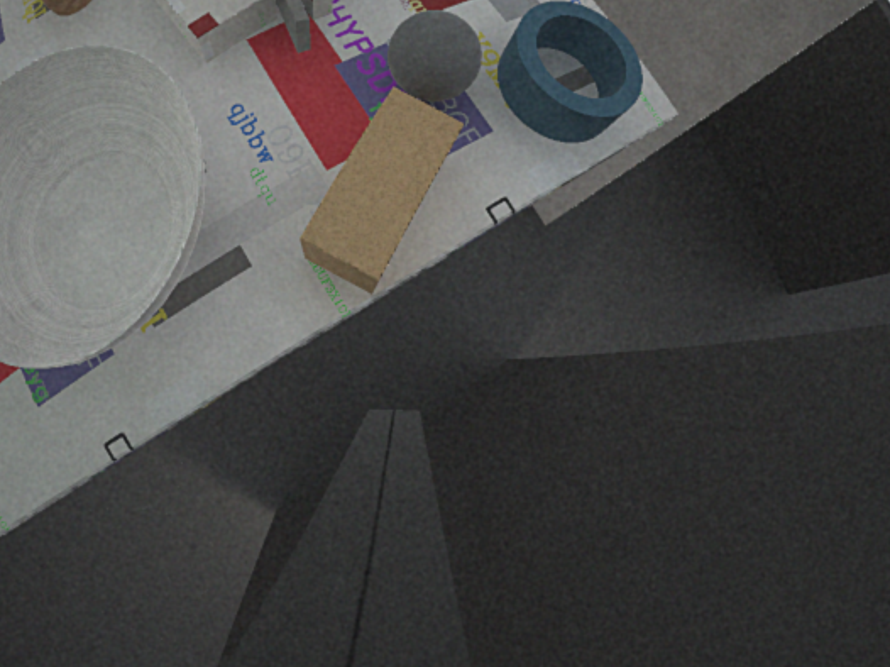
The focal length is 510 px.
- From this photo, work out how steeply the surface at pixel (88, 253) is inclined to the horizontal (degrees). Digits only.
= 0
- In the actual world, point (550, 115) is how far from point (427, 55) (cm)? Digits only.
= 10.3
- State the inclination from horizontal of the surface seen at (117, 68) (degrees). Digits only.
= 76
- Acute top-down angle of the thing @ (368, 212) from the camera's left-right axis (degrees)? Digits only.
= 64
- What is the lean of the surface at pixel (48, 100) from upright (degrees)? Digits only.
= 24
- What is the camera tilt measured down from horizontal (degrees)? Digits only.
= 77
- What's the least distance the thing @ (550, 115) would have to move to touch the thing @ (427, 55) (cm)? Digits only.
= 2.5
